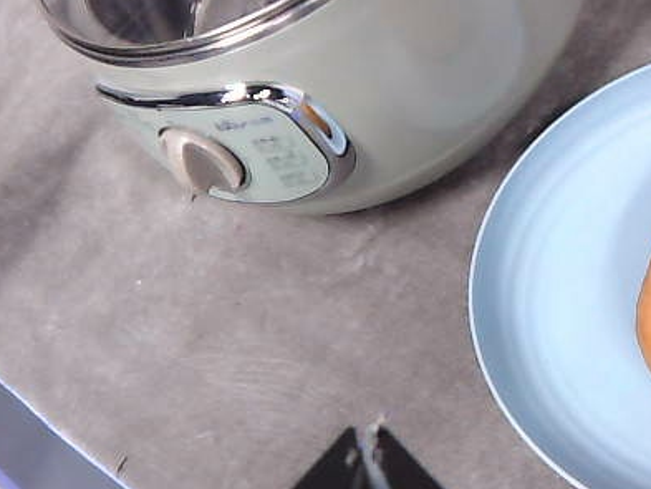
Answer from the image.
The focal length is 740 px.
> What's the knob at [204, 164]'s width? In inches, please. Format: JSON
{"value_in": 1.4}
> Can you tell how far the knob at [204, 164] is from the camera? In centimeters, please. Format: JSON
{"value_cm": 32.1}
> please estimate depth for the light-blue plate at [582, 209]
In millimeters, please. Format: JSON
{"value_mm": 330}
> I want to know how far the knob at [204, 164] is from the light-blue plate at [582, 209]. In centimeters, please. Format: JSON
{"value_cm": 16.6}
